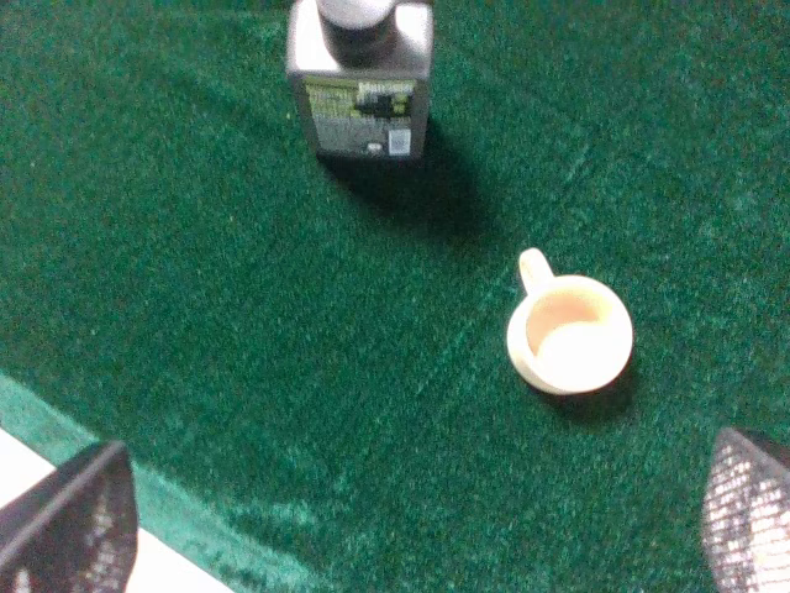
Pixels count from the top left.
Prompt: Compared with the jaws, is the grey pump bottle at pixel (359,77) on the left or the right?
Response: left

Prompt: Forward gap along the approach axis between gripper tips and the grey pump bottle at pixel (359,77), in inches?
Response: 9.2

